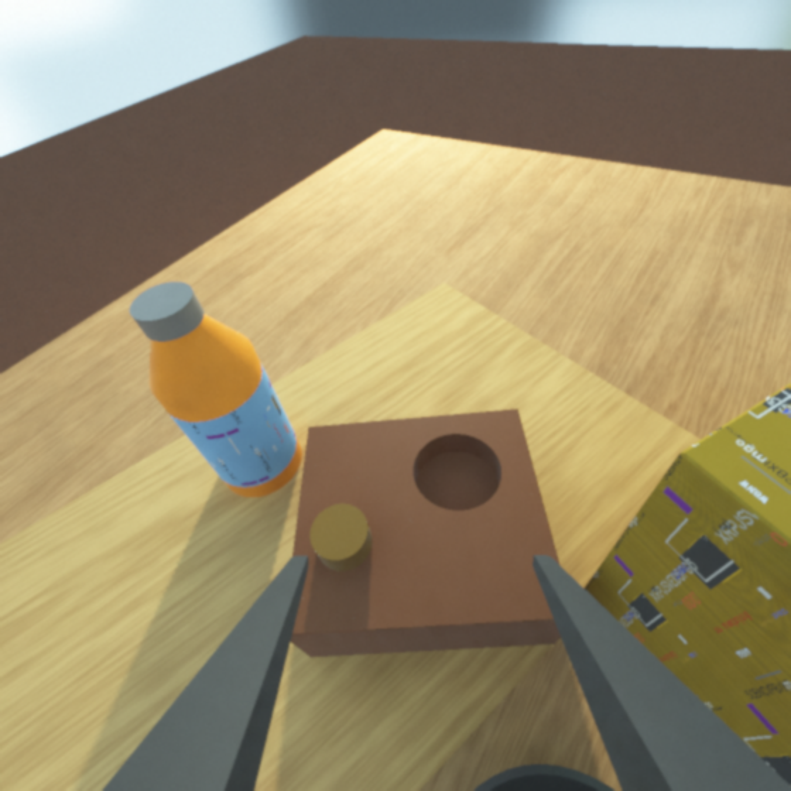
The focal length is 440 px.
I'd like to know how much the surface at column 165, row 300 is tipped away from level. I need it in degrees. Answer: 0
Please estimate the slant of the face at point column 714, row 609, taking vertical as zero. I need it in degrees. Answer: 0
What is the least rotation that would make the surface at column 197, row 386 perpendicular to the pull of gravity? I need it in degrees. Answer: 61
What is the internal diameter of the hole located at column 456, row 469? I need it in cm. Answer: 5
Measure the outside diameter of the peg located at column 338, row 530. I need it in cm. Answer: 3
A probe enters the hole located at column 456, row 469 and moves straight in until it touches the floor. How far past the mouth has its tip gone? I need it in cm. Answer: 2
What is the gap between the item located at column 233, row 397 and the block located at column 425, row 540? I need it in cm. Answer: 2
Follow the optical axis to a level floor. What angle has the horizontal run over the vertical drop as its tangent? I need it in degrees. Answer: 41
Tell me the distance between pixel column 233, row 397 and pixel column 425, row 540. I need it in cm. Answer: 12
